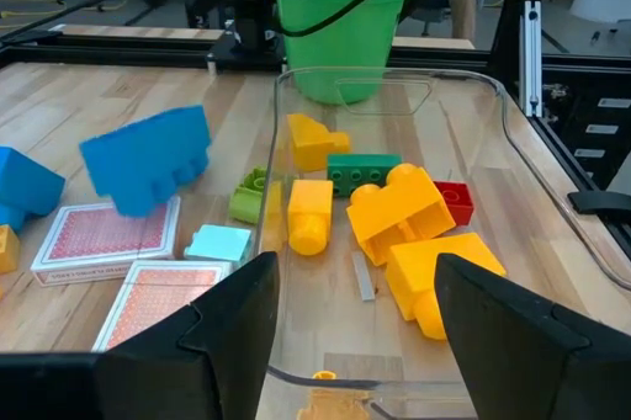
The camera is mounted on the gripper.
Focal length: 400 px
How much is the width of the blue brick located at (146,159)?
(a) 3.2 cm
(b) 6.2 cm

(b)

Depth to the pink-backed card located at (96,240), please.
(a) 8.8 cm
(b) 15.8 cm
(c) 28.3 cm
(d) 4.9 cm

(c)

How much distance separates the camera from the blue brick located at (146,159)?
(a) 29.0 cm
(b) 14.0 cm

(a)

